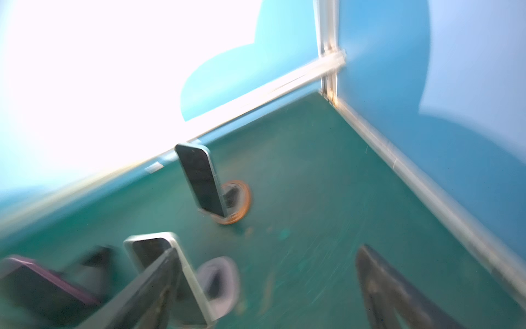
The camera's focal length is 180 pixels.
What is the projected distance from the fingertips to the phone near (x=194, y=154) along the approach direction?
=> 187 millimeters
Looking at the gripper, is the phone near (x=194, y=154) off to its left or its right?
=> Left
